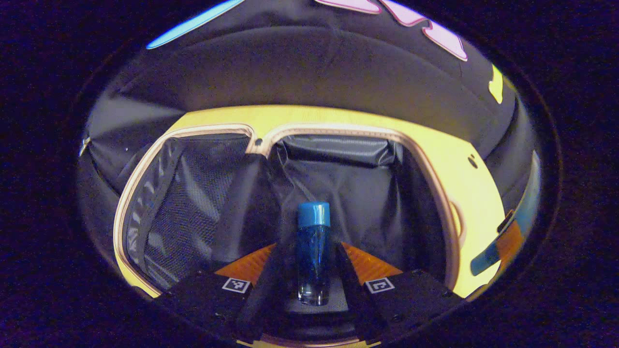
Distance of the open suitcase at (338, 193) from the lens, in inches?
about 8.5 in
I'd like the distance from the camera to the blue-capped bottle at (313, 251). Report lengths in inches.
about 5.6 in
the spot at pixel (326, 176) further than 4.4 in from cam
yes
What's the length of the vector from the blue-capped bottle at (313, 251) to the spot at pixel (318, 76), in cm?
about 35.4 cm
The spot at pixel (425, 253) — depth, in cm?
about 13.6 cm
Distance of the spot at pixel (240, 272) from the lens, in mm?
about 76 mm
